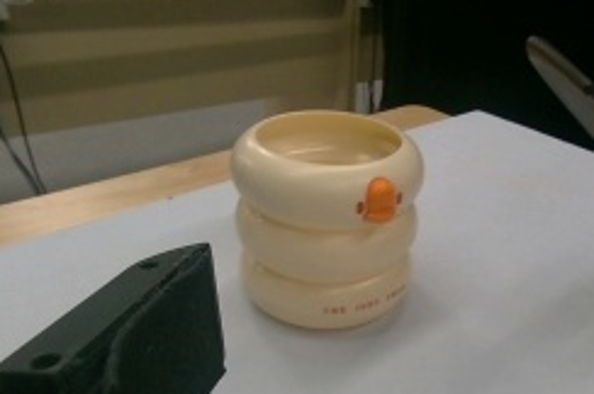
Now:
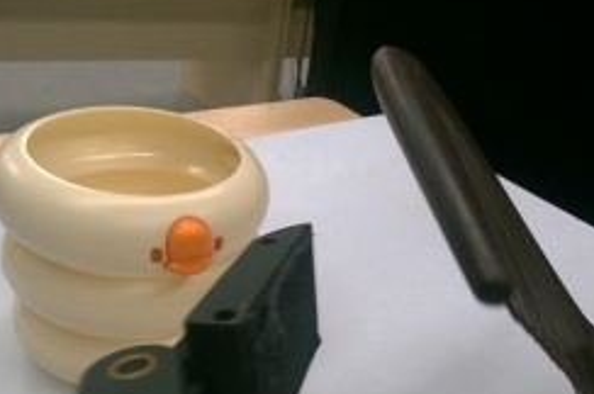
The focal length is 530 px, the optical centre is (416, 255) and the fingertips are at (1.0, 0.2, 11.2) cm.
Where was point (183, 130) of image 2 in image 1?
[350, 125]
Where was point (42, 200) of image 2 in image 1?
[277, 174]
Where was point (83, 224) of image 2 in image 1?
[308, 188]
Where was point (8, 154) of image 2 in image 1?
[246, 147]
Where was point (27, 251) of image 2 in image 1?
[262, 217]
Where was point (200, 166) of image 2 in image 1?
[365, 153]
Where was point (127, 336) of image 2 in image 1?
[334, 279]
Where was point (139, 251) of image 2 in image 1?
[349, 205]
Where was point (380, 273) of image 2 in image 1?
[502, 236]
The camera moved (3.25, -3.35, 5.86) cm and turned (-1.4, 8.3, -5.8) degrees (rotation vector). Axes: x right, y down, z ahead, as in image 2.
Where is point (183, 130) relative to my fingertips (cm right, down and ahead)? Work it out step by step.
Same point in image 1: (350, 125)
Lens distortion: small
Without the rotation = (350, 125) rotated by (1.4, -8.3, 5.8) degrees = (284, 97)
Parallax in x = 284 − 183 = 101 px
Pixels from centre = 284 − 416 = -132 px
Depth = (focal length × move right − pixels from centre × move ahead) ÷ parallax = (530 × 3.25 − (-132) × 5.86) ÷ 101 = (1722.5 − (-773.52)) ÷ 101 = 2496.02 ÷ 101 = 24.7 cm
Right of the camera = (x − centre x) × depth ÷ focal length = (183 − 416) × 24.7 ÷ 530 = -10.9 cm
Down from the camera = (y − centre y) × depth ÷ focal length = (130 − 255) × 24.7 ÷ 530 = -5.8 cm
From the fingertips = (right, down, depth) − fingertips = (-10.9, -5.8, 24.7) − (1.0, 0.2, 11.2) = (-11.9, -6.0, 13.5) cm
Between the fingers? no
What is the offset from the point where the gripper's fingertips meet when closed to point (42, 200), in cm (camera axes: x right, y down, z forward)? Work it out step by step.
Same point in image 1: (277, 174)
Lens distortion: small
Without the rotation = (277, 174) rotated by (1.4, -8.3, 5.8) degrees = (201, 138)
Parallax in x = 201 − 42 = 159 px
Pixels from centre = 201 − 416 = -215 px
Depth = (focal length × move right − pixels from centre × move ahead) ÷ parallax = (530 × 3.25 − (-215) × 5.86) ÷ 159 = (1722.5 − (-1259.9)) ÷ 159 = 2982.4 ÷ 159 = 18.8 cm
Right of the camera = (x − centre x) × depth ÷ focal length = (42 − 416) × 18.8 ÷ 530 = -13.3 cm
Down from the camera = (y − centre y) × depth ÷ focal length = (200 − 255) × 18.8 ÷ 530 = -2.0 cm
From the fingertips = (right, down, depth) − fingertips = (-13.3, -2.0, 18.8) − (1.0, 0.2, 11.2) = (-14.3, -2.2, 7.6) cm
Between the fingers? no
